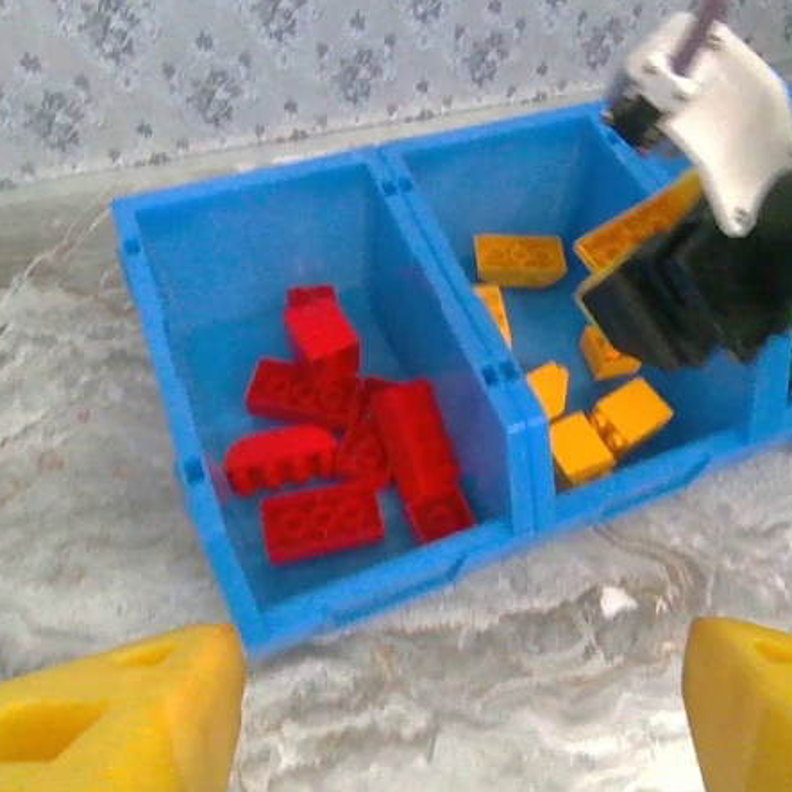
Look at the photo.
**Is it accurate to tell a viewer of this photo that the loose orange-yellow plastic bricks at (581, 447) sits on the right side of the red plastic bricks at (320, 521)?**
yes

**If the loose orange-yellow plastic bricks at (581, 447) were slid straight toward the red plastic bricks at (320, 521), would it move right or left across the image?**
left

